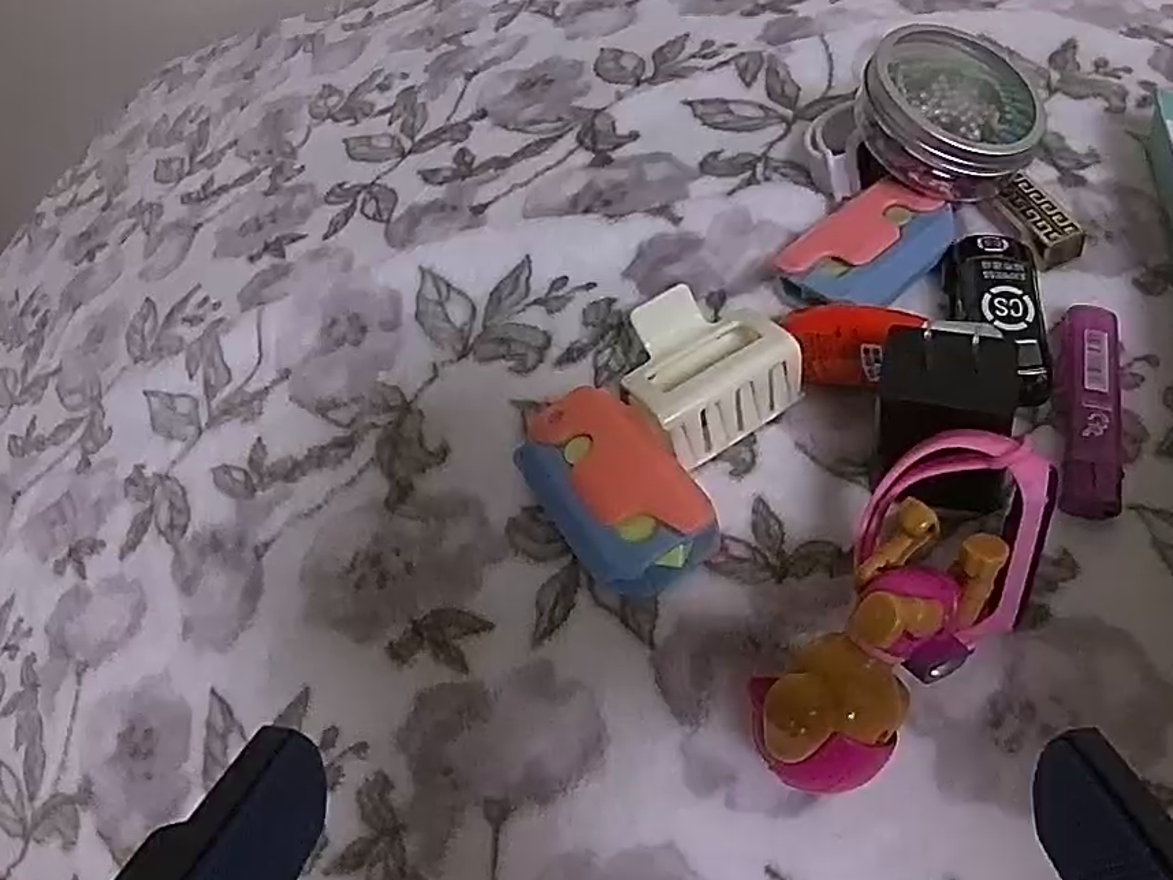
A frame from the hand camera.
1. Could you tell me whether the orange-and-blue toy located at (598,465) would fit into a gap 2.3 centimetres wide?
No
2. How far is the orange-and-blue toy located at (598,465) from me, looking through this camera? (in cm) Round it. Write numbers in words.
Twenty-six centimetres
